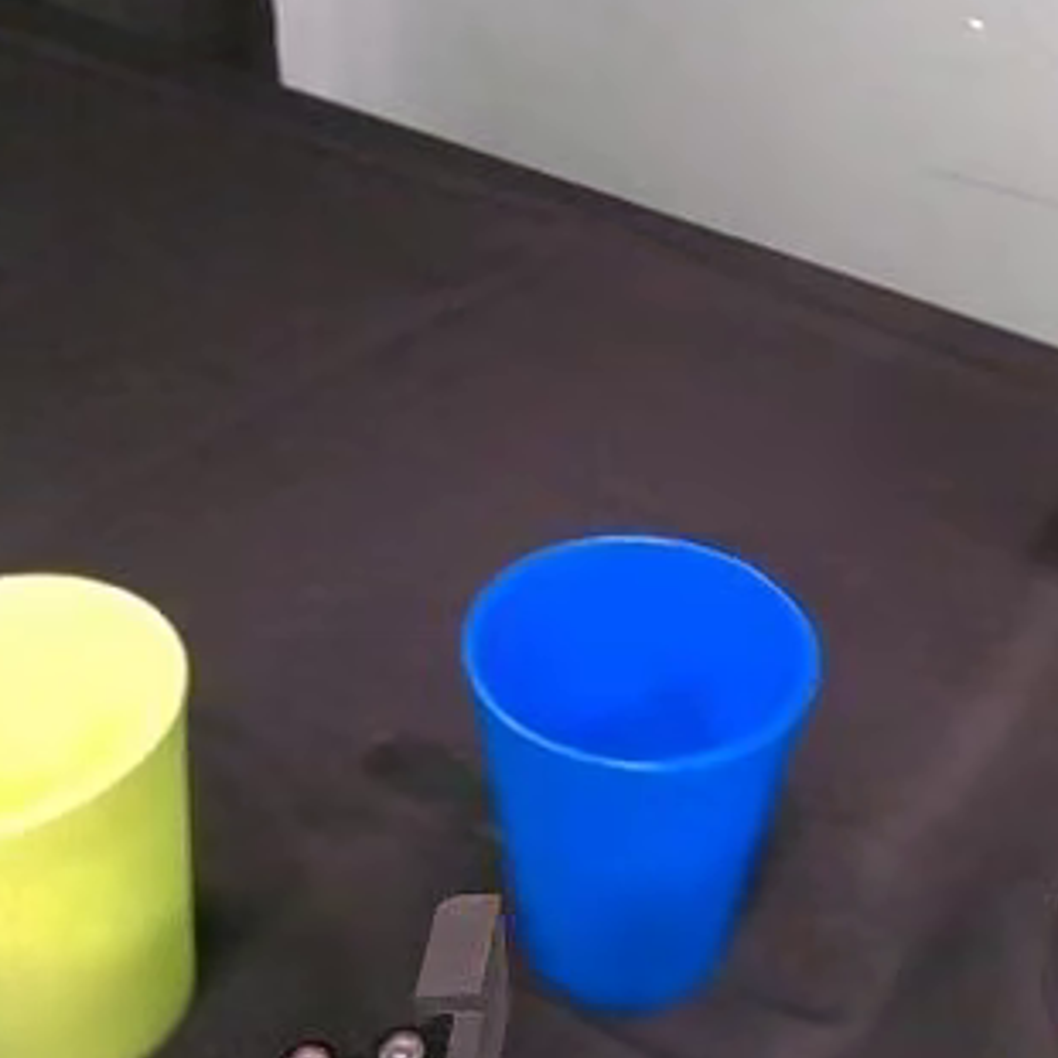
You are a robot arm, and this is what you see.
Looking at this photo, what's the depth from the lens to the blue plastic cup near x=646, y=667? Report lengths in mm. 284 millimetres
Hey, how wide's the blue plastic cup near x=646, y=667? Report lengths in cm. 5.4 centimetres
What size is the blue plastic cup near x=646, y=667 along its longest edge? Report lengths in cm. 9.3 centimetres
